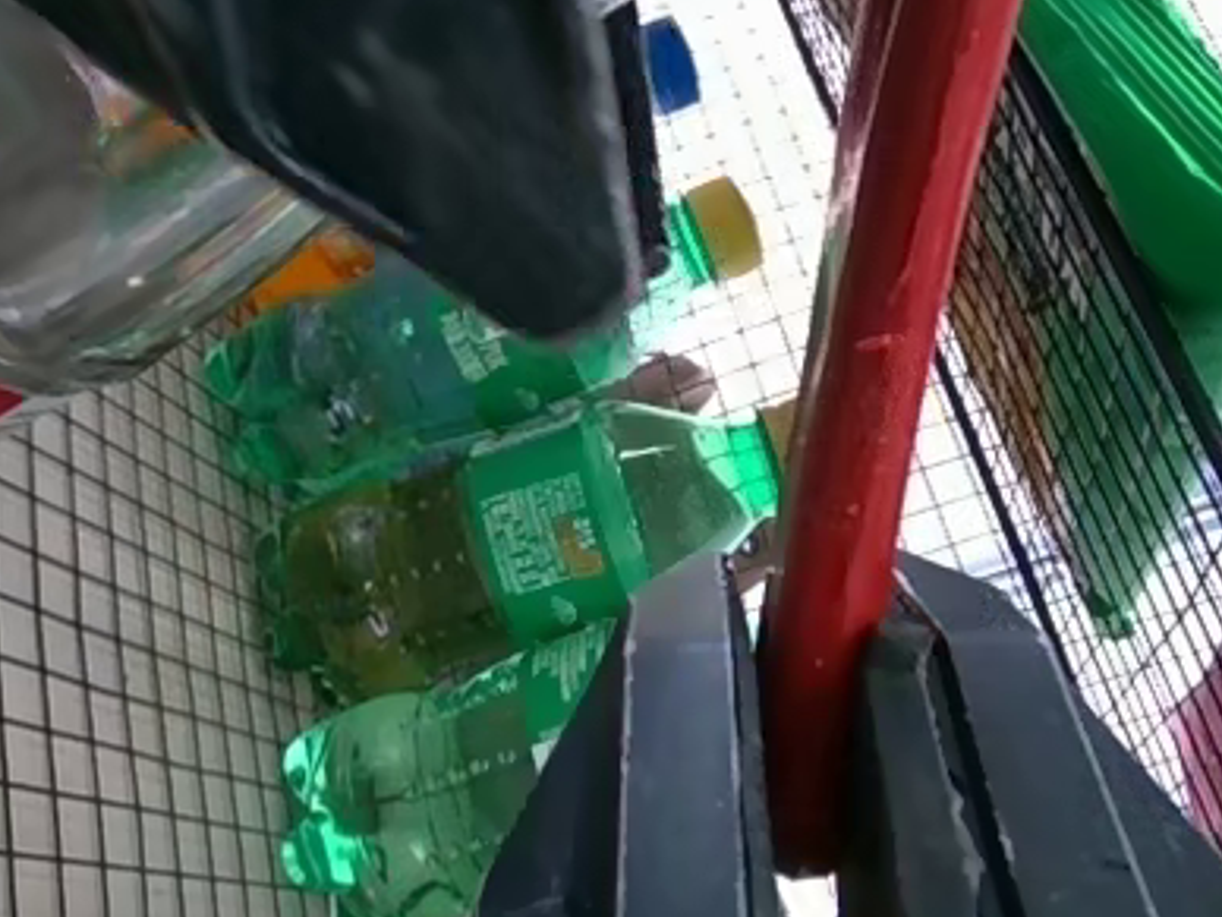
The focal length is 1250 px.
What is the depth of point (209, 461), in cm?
35.7
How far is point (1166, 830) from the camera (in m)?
0.064
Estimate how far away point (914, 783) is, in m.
0.068
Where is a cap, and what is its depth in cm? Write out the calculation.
Position in the image: (716, 203)
Endpoints: (707, 181), (744, 271)
Apparent size = √((744 - 707)² + (271 - 181)²) = 97 px
Actual size ≈ 2.9 cm
Depth = focal length · actual size / apparent size = 1250 · 2.9 / 97 = 37.4 cm
